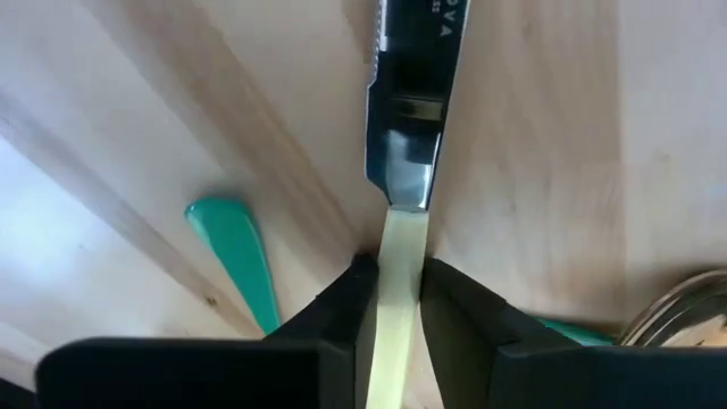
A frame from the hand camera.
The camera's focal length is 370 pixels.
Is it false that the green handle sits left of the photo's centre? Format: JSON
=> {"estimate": "no"}
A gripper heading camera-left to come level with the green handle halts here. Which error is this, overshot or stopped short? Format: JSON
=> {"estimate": "stopped short"}
